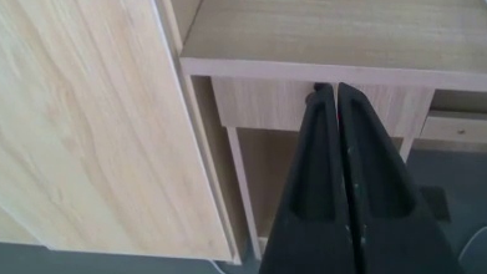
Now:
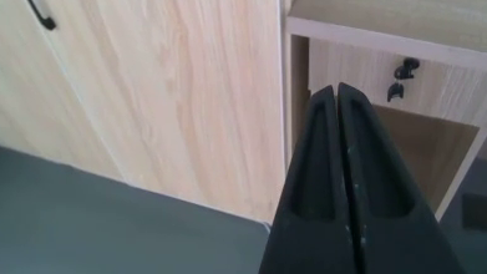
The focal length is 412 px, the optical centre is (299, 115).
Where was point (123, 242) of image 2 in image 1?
out of view
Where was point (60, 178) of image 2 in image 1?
out of view
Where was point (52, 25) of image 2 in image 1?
out of view
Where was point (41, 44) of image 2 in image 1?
out of view
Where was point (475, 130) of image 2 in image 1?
[399, 140]
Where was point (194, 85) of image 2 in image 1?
[96, 139]
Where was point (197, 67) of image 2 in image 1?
[93, 121]
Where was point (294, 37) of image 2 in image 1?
[194, 78]
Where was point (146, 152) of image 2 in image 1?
[60, 213]
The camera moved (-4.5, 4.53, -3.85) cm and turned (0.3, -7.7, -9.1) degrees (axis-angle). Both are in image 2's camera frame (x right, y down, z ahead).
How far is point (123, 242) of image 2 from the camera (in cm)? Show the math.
In image 1: out of view, so can't triangulate
Estimated depth ≈ 95.9 cm
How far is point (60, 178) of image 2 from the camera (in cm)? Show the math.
In image 1: out of view, so can't triangulate
Estimated depth ≈ 105.8 cm
